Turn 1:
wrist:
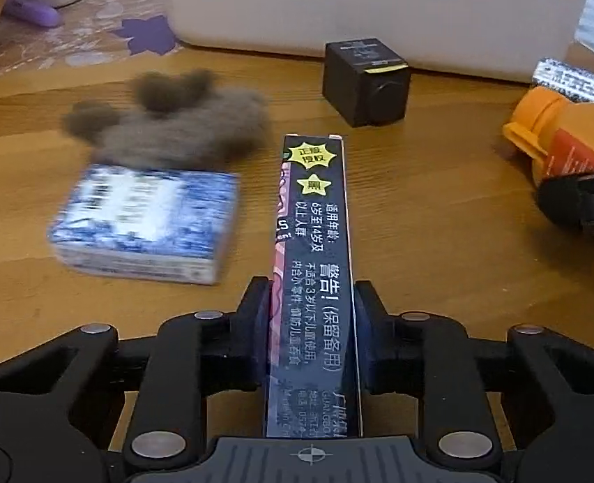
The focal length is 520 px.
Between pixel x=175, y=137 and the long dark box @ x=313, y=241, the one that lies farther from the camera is pixel x=175, y=137.
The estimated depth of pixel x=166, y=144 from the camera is 21.2 cm.
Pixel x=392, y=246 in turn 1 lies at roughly 20.2 cm from the camera.
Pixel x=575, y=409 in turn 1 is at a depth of 6.7 cm.
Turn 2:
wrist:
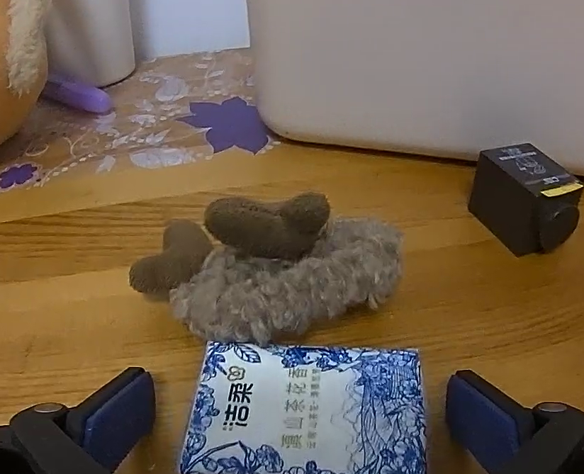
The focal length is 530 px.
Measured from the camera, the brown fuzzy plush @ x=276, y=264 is 17.5 cm away.
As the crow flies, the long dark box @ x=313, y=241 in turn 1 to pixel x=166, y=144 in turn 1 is 9.1 cm.
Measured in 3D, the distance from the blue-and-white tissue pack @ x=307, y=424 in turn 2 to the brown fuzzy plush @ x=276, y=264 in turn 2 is 6.2 cm.
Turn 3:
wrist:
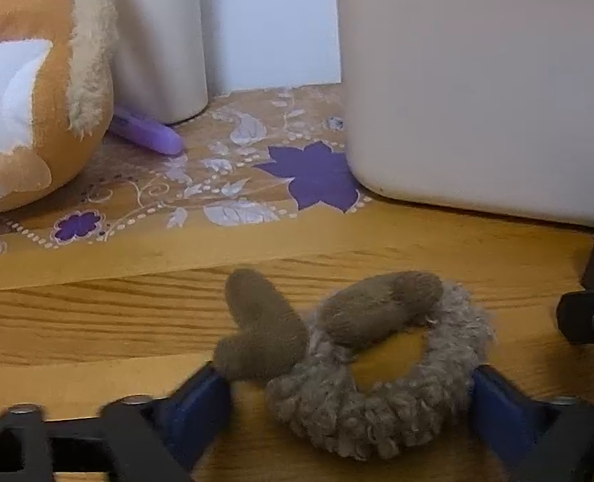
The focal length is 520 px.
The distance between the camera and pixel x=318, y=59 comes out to 40.5 cm.
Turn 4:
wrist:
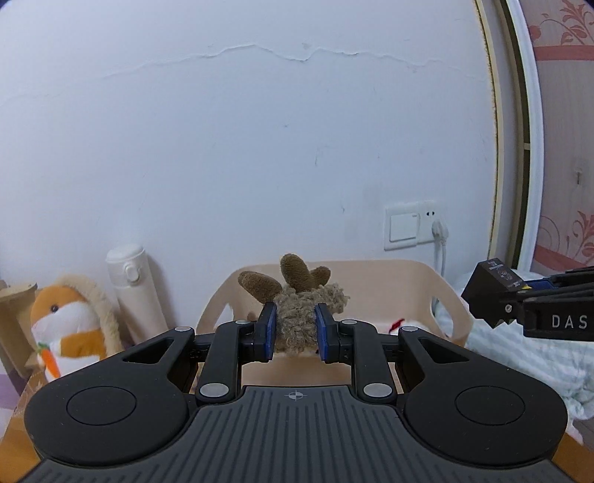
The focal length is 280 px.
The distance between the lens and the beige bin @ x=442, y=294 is 32.2 cm.
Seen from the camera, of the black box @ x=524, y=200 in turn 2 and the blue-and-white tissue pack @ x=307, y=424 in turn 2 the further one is the black box.
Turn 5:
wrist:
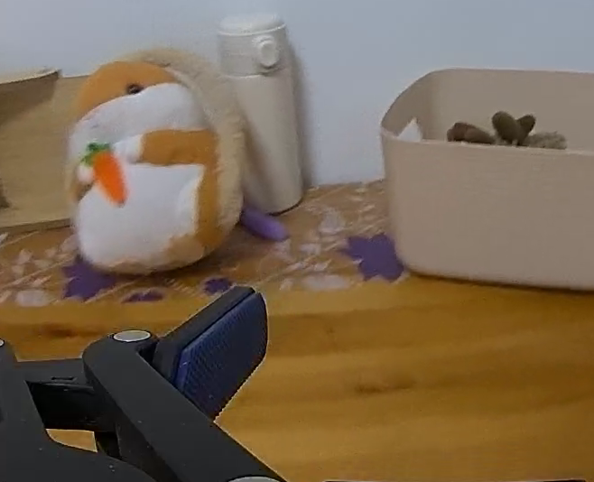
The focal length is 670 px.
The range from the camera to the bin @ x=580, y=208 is 41.9 cm.
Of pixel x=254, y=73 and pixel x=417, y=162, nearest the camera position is pixel x=417, y=162.
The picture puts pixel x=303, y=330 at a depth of 47.6 cm.
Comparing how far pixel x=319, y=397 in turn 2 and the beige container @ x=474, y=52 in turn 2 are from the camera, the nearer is pixel x=319, y=397 in turn 2.
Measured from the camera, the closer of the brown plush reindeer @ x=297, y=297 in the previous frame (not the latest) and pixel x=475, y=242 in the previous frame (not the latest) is the brown plush reindeer @ x=297, y=297 in the previous frame (not the latest).
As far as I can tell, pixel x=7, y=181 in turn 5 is 66.8 cm from the camera.
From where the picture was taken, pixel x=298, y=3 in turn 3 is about 37.8 cm away.
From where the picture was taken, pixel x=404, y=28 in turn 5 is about 61.8 cm away.
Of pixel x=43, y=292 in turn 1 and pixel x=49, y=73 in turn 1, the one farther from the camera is pixel x=49, y=73 in turn 1.
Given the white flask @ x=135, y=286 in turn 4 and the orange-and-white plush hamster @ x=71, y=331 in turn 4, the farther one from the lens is the white flask.
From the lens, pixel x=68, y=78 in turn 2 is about 34.7 cm away.
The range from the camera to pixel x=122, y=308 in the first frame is 17.3 cm.
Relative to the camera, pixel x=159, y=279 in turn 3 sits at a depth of 21.7 cm.
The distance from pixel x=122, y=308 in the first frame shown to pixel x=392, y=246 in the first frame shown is 10.4 cm.
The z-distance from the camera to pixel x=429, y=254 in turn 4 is 57.2 cm.
